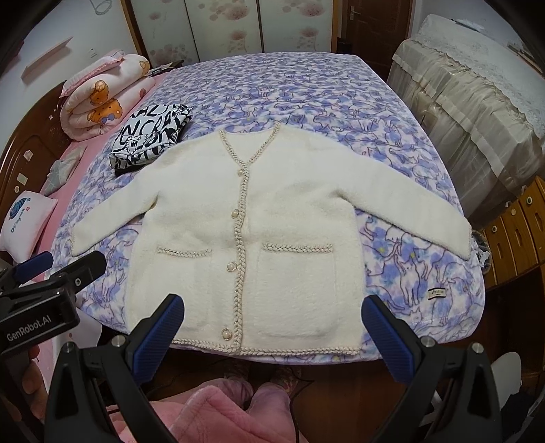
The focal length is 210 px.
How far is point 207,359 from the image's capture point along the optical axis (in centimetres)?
84.5

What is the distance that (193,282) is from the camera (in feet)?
1.367

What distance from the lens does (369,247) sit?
42.9cm

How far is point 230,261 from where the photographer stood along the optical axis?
16.90 inches

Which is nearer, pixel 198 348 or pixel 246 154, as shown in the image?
pixel 198 348

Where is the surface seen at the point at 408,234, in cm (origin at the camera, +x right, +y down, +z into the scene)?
(32.9, 2.8, 43.3)

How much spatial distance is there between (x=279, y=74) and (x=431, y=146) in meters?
0.838

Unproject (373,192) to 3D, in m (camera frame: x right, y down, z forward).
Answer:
(0.258, -0.076, 0.490)

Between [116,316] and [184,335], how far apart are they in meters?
0.215

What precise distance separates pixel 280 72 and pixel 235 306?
46.03 inches

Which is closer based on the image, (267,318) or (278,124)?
(267,318)

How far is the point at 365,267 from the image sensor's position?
0.406 meters

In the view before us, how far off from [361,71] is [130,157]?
1.267 m

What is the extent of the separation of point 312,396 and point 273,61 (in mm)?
1879

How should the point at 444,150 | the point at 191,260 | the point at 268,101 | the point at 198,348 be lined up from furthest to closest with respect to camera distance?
the point at 444,150, the point at 268,101, the point at 191,260, the point at 198,348

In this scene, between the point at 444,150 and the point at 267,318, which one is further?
the point at 444,150

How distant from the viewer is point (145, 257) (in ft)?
1.474

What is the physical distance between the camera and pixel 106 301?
1.312 feet

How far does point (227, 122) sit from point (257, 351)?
71.6 centimetres

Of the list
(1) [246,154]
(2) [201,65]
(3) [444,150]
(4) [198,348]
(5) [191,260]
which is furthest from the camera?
(2) [201,65]

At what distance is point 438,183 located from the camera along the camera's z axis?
50.3 cm

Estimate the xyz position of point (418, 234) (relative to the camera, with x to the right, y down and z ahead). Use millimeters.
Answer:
(356, 26, 425)

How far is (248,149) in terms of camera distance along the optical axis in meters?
0.600
